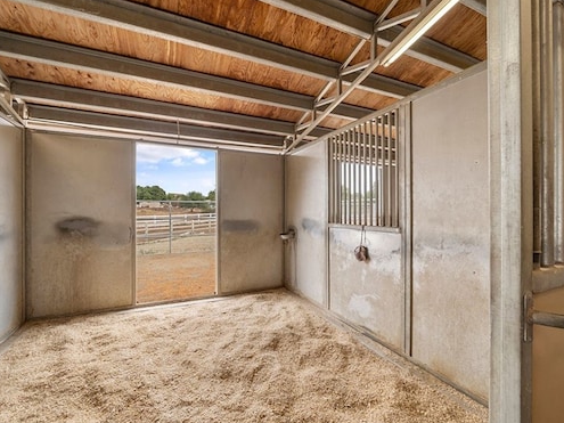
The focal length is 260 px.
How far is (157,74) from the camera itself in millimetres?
2263

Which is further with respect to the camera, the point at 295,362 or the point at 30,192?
the point at 30,192

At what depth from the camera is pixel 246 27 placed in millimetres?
1952

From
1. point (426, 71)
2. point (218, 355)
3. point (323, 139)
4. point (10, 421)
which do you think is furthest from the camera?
point (323, 139)

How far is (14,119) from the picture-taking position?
2441 mm

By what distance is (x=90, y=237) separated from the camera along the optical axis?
2913 millimetres

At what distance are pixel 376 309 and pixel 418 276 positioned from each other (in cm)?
58

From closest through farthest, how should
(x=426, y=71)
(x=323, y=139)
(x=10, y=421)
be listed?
(x=10, y=421) < (x=426, y=71) < (x=323, y=139)

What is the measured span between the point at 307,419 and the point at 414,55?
2683 mm

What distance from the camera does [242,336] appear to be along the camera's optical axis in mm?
2422

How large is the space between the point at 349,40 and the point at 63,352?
3541mm

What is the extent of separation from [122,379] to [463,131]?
2.91 metres

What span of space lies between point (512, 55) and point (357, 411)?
1819mm

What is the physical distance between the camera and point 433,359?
77.5 inches

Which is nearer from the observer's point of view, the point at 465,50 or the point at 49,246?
the point at 465,50

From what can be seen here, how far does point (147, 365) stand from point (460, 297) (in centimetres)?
233

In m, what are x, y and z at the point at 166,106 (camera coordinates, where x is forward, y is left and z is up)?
(2.95, 1.37, 1.23)

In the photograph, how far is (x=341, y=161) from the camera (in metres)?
2.97

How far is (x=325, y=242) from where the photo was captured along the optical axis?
3.17 metres

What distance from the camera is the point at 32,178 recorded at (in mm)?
2653

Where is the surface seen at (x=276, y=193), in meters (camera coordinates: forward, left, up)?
(4.01, 0.11, 0.28)

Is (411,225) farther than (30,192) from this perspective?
No

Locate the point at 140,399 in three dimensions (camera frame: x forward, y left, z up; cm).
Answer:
(157, 91, -120)
